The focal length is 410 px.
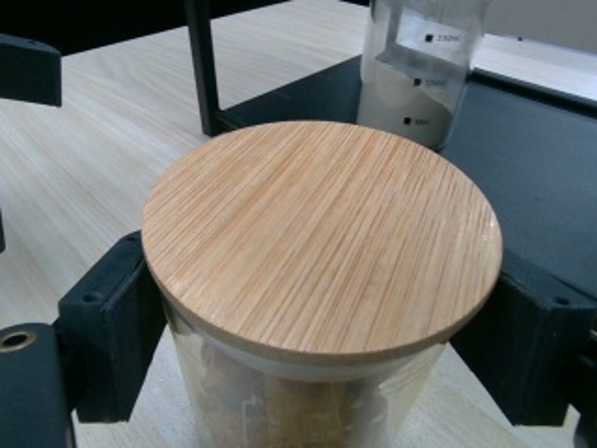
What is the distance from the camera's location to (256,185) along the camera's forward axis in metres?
0.082

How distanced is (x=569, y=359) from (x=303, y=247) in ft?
0.158

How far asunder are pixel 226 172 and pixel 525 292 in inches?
2.35

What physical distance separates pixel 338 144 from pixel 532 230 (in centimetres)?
17.0

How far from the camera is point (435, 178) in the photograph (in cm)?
8.7

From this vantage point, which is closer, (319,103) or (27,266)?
(27,266)

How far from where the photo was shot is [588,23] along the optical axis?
1346mm

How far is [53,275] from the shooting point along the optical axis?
0.622 feet

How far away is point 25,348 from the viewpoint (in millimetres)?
56

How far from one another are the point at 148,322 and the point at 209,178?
32 millimetres

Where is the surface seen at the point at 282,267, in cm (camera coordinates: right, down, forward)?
(-0.3, 0.7, 6.5)

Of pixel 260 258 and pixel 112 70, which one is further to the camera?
pixel 112 70

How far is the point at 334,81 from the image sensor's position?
358 mm

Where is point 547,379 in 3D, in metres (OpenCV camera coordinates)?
(0.042, 0.027, 0.073)

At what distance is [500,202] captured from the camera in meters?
0.238

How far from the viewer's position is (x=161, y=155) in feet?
0.901

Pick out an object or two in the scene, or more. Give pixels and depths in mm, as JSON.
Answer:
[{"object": "lid", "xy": [321, 236], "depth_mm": 71}]

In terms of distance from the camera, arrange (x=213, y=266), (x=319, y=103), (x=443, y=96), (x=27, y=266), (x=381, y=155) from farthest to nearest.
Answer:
1. (x=319, y=103)
2. (x=443, y=96)
3. (x=27, y=266)
4. (x=381, y=155)
5. (x=213, y=266)
